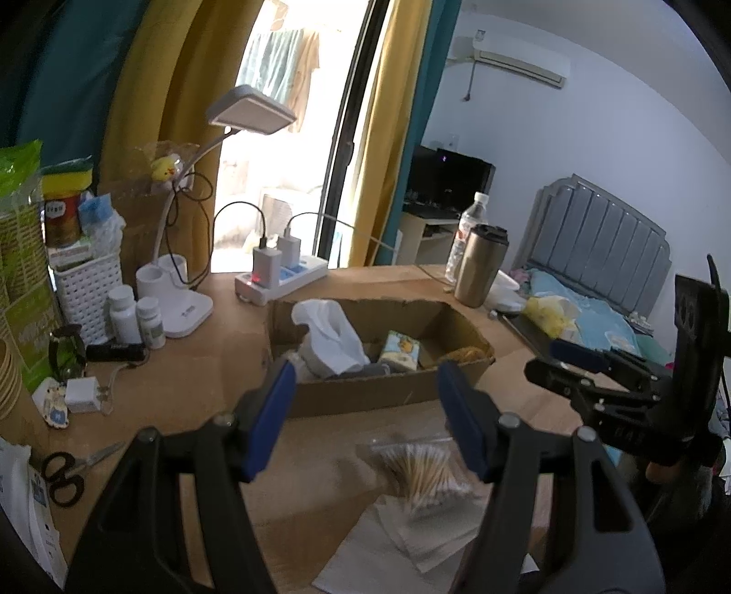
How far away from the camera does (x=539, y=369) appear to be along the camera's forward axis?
0.536ft

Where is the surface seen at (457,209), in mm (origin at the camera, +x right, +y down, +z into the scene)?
(672, -620, 1858)

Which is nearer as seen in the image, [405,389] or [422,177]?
[405,389]

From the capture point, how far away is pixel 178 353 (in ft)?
0.943

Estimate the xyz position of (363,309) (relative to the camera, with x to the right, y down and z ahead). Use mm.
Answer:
(1, 18, 364)

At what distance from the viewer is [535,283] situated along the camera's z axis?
1.567 m

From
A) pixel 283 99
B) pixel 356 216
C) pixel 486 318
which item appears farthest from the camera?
pixel 283 99

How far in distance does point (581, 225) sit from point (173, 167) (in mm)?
2464

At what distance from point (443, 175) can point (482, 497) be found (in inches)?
79.25

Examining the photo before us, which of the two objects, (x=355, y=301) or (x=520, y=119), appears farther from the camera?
(x=520, y=119)

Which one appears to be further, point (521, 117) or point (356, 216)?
point (521, 117)

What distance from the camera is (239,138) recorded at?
1397mm

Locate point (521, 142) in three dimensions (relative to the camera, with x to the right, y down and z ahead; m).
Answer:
(1.250, -1.213, 1.712)

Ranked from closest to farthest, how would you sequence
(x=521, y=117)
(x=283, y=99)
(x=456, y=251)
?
(x=456, y=251)
(x=283, y=99)
(x=521, y=117)

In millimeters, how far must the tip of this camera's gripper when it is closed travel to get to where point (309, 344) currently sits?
133

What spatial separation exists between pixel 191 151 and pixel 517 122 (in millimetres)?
2292

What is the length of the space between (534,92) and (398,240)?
1798mm

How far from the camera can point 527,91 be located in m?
1.505

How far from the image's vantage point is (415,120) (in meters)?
1.065

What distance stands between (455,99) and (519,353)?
2225mm

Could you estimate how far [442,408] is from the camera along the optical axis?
1.019 ft

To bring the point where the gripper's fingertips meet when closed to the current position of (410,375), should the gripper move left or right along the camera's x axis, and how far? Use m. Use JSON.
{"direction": "right", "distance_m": 0.046}

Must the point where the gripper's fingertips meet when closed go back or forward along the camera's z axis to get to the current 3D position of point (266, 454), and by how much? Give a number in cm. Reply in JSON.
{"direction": "back", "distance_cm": 5.4}

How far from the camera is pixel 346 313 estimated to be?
0.357 meters

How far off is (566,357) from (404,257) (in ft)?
4.346

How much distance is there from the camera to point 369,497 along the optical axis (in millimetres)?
200

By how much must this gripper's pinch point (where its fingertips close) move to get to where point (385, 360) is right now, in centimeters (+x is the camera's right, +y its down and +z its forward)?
(2.7, 4.1, 19.5)
